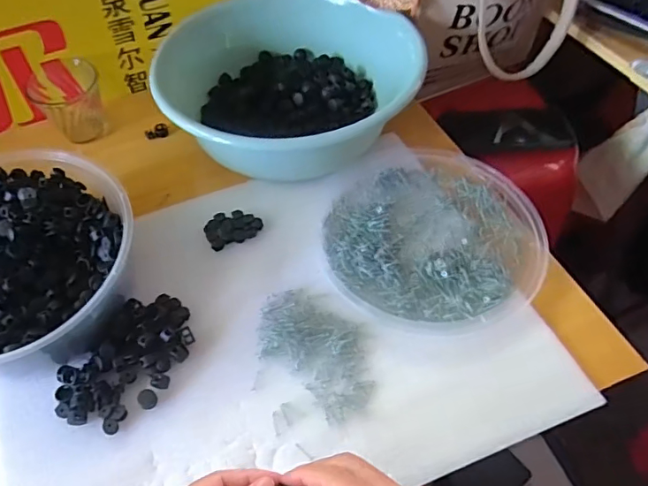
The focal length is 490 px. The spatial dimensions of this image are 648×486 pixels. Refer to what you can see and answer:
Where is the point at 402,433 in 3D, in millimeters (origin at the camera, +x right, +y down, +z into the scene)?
(70, 173, 437)

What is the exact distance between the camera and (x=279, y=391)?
1.484 feet

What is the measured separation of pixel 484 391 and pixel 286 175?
32.0cm

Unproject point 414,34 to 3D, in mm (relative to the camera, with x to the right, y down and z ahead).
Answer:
(99, -236, 614)

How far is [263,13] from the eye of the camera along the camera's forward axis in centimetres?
68.0

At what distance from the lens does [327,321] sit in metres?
0.49

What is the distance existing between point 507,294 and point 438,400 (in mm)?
135

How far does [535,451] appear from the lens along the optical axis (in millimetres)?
730

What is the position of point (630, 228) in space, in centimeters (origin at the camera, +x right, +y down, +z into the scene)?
(50.8, -1.8, 90.1)

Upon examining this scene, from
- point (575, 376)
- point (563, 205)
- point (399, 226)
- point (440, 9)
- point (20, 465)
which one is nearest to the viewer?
point (20, 465)

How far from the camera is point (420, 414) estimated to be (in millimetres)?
447

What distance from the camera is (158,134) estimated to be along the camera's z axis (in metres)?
0.67

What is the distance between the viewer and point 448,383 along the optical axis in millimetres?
465

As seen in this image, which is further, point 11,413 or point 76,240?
point 76,240

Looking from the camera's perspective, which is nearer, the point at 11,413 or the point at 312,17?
the point at 11,413

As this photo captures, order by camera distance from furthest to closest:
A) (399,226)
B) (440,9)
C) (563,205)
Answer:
(563,205)
(440,9)
(399,226)

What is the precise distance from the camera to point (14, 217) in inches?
18.41

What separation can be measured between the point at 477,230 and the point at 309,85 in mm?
285

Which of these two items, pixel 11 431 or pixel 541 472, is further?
pixel 541 472

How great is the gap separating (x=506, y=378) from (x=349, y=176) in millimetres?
287

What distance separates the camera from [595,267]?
969 mm

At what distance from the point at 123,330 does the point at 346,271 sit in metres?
0.24

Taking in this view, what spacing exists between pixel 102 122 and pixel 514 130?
2.115 feet
